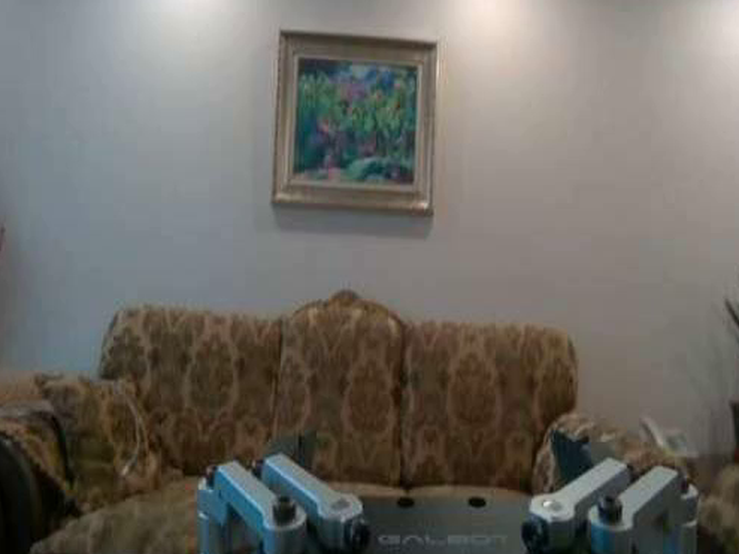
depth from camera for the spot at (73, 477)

5.1 feet

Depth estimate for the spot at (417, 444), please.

6.3 feet

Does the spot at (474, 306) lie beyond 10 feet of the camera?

no

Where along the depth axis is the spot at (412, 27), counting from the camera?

7.9 feet

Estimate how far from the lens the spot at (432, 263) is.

7.6 feet

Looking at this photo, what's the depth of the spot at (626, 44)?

7.7 feet

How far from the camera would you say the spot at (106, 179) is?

7.9 feet

